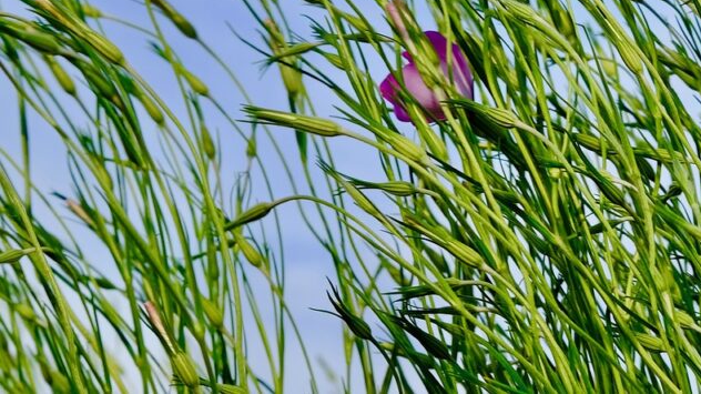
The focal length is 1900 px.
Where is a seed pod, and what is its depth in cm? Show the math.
Position in the image: (293, 121)
Endpoints: (244, 111), (342, 130)
Apparent size = √((342 − 244)² + (130 − 111)²) = 100 px
Actual size ≈ 3.2 cm
Depth = focal length × actual size / apparent size = 1900 × 3.2 / 100 = 60.8 cm
